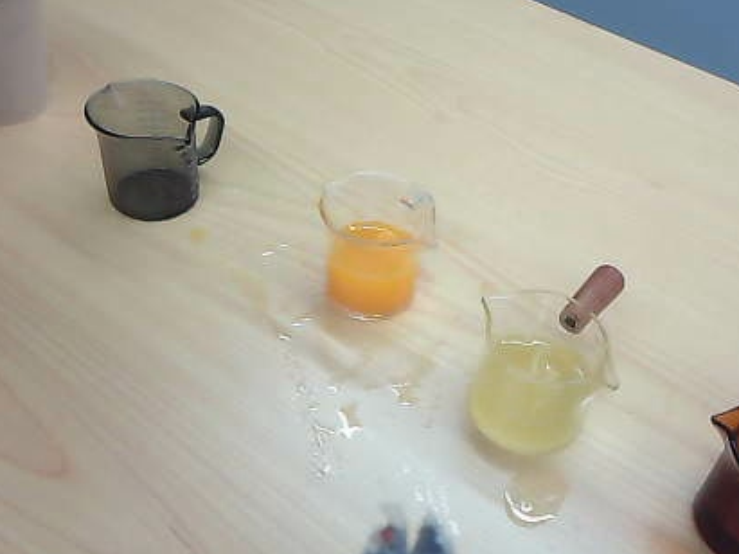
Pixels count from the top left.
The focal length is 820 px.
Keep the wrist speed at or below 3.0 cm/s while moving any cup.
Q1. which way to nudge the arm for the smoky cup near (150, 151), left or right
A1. left

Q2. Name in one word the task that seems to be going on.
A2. pouring

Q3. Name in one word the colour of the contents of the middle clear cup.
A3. orange

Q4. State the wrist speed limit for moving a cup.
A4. The wrist speed limit is 3.0 cm/s.

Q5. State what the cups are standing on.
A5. a light wooden table

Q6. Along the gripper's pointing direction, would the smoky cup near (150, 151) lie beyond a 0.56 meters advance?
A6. No

